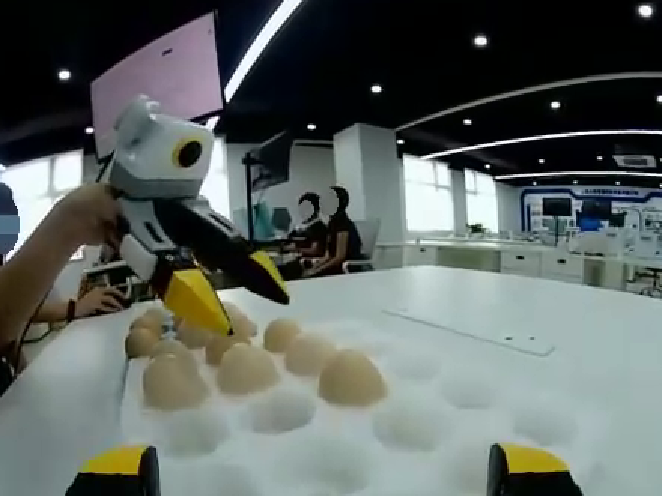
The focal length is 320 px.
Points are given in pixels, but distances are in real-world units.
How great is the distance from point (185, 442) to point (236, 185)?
16.879 ft

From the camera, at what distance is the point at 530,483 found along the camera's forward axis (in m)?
0.058

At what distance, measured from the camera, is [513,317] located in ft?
1.410

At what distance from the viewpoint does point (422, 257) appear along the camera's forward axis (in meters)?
3.464

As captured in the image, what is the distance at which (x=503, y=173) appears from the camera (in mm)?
6241

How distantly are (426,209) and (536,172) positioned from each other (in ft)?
9.309

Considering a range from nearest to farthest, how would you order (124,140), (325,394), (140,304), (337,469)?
(337,469), (325,394), (124,140), (140,304)

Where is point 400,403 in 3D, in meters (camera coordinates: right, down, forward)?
(0.042, 0.090, 0.167)

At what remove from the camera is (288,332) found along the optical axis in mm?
267

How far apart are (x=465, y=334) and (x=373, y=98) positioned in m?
4.283

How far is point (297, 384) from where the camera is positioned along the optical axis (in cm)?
19.7

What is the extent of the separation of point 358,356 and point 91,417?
0.740ft

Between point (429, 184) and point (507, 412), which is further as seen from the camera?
point (429, 184)

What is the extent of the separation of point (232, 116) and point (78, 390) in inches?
187.10

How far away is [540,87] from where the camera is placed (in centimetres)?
285.2

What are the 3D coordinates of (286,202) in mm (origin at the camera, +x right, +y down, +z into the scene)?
(-734, -780, 5277)

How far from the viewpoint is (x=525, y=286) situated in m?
0.714

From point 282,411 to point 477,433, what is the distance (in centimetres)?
11.0

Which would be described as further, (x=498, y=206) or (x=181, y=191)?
(x=498, y=206)

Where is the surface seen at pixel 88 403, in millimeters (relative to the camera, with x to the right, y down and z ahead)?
(-222, 129, 199)

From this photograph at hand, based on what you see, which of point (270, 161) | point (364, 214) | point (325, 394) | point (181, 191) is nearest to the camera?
point (325, 394)

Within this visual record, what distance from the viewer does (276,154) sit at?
199.5cm

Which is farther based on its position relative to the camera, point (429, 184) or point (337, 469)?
point (429, 184)
